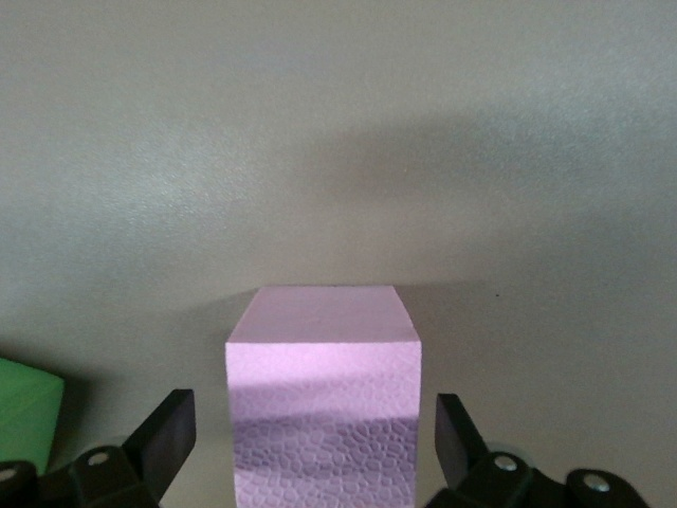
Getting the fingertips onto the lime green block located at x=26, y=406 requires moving 12 centimetres to the left, 0 centimetres up and 0 centimetres forward.
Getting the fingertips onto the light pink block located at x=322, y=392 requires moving 0 centimetres to the right, 3 centimetres up and 4 centimetres back.
